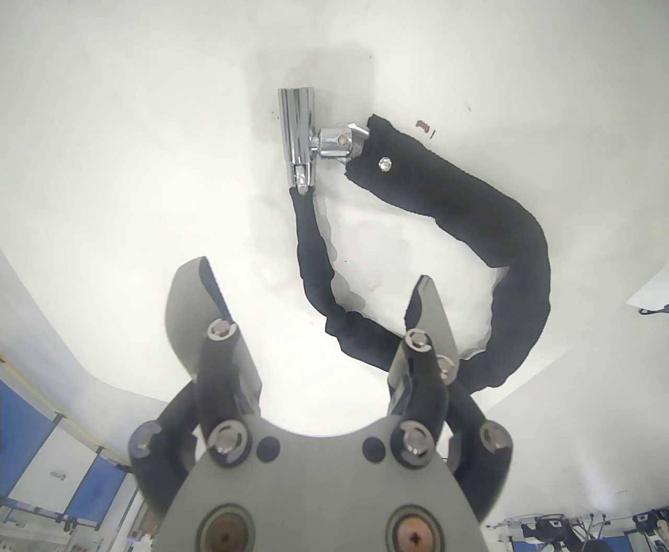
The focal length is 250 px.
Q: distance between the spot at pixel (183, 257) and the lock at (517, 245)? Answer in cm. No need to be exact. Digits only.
27
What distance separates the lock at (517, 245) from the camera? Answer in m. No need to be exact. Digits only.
0.15
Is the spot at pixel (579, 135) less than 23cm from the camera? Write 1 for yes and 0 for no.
1
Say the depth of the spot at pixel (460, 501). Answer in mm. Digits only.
51
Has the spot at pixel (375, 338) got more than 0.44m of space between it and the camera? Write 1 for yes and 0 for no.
0
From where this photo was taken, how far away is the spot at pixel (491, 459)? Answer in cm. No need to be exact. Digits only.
7
